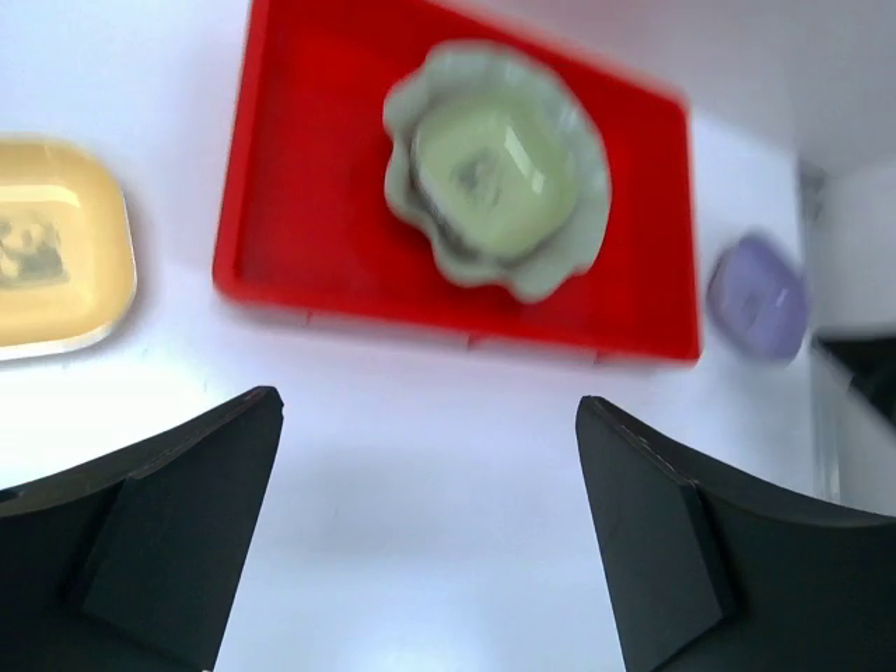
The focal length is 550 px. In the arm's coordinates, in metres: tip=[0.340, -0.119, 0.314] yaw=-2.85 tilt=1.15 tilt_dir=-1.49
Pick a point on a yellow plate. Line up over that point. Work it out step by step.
Yellow plate: at (66, 255)
Going straight down, the gripper lands at: (269, 437)
Error right in the image ≈ -0.146 m
Error up in the image ≈ 0.119 m
Image right, in the arm's axes = (cos(yaw), sin(yaw)) = (cos(-2.85), sin(-2.85)) = (-0.958, -0.287)
Image up, in the arm's axes = (-sin(yaw), cos(yaw)) = (0.287, -0.958)
Move = error right × image right + error up × image up = -0.146 × (-0.958, -0.287) + 0.119 × (0.287, -0.958) = (0.174, -0.072) m
Goal = tip + move = (0.340, -0.119) + (0.174, -0.072) = (0.514, -0.191) m
Length of the move = √(0.174² + (-0.072)²) = 0.188 m
Lined up before moving (within 0.02 m)? 0.188 ≥ 0.02, so no
